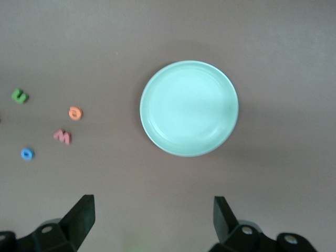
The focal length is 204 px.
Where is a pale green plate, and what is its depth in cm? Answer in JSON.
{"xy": [189, 107], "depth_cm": 43.0}
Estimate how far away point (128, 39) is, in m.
0.389
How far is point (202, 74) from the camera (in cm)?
40.4
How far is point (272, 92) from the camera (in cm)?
42.6
